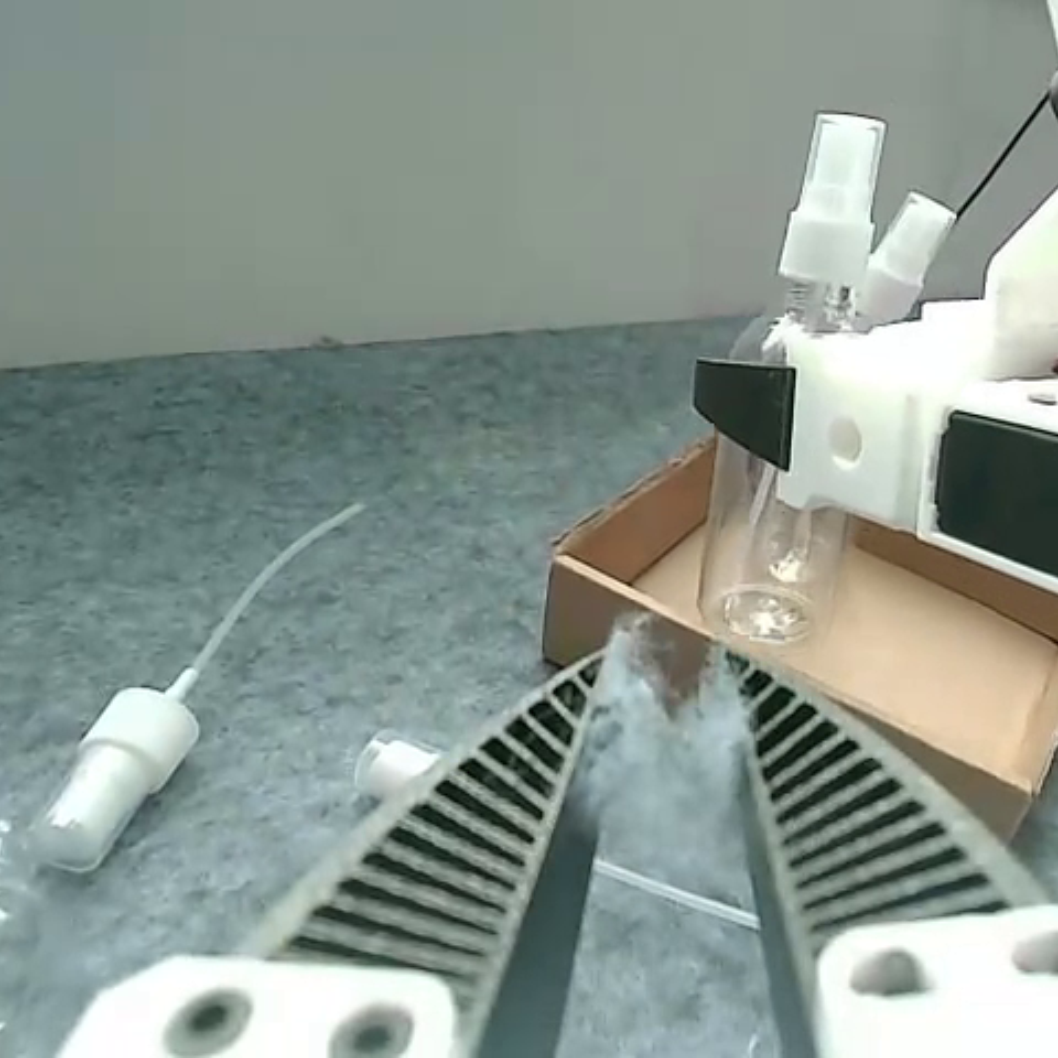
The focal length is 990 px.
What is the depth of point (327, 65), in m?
0.417
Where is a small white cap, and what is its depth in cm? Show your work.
Pixel: (827, 230)
Endpoints: (801, 192), (870, 207)
Size in the image = √((870 - 801)² + (207 - 192)²) = 71 px
Physical size ≈ 1.8 cm
Distance from the camera = focal length × physical size / size in the image = 990 × 1.8 / 71 = 25.1 cm
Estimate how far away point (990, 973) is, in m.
0.076
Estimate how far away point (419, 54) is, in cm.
43.5
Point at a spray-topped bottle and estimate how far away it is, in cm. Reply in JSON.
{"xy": [770, 578], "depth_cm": 30.1}
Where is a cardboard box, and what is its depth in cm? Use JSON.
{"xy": [951, 655], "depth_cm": 37.1}
